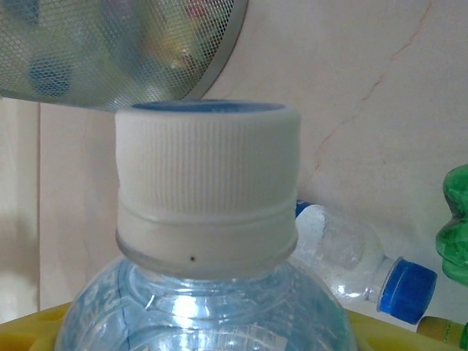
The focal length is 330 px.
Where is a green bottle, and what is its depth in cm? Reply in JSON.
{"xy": [452, 238], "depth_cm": 13.6}
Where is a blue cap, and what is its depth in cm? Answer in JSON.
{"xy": [409, 289], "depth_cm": 16.1}
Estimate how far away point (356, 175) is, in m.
0.216
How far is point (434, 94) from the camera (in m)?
0.186
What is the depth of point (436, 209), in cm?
18.5
